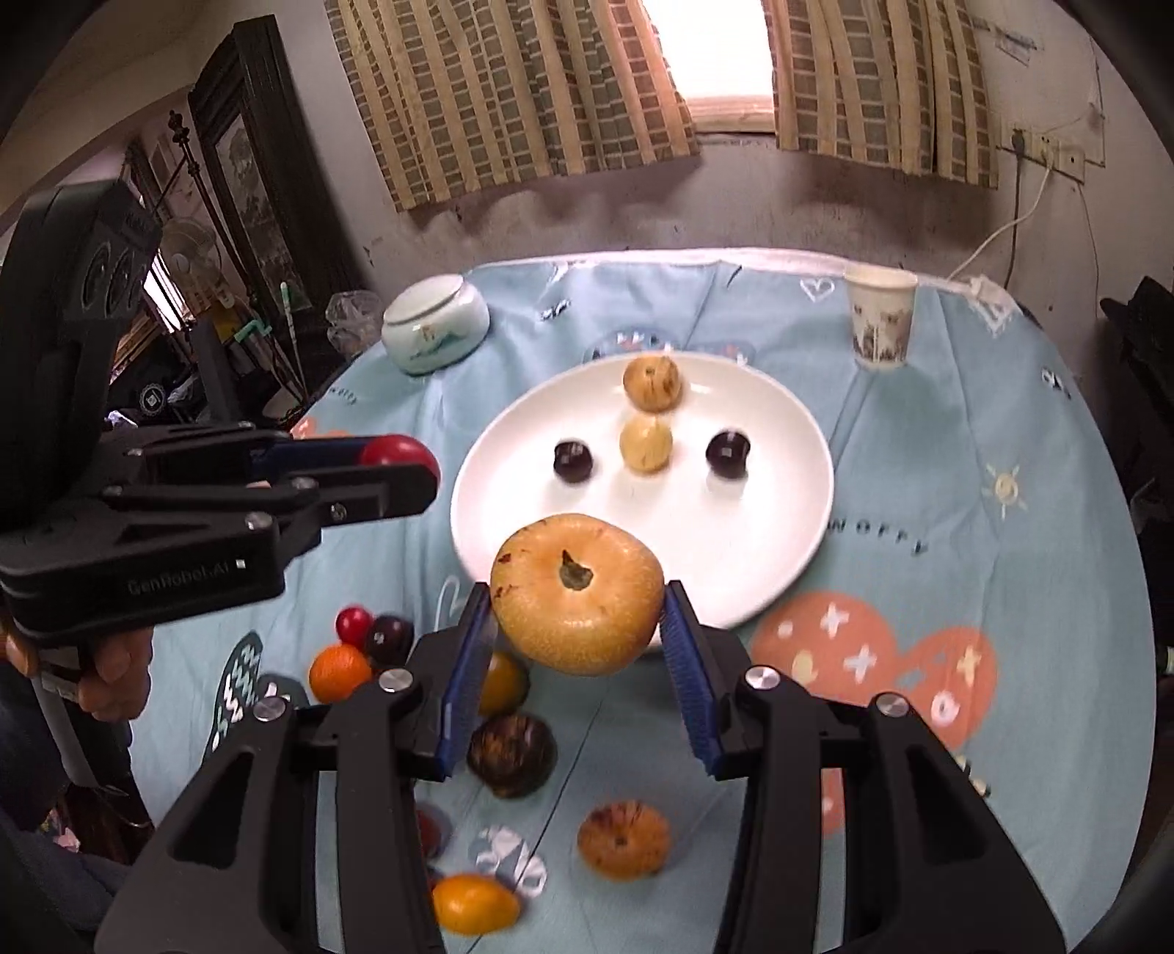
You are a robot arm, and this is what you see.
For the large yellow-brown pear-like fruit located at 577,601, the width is 4 cm.
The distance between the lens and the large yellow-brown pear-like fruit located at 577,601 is 10 cm.
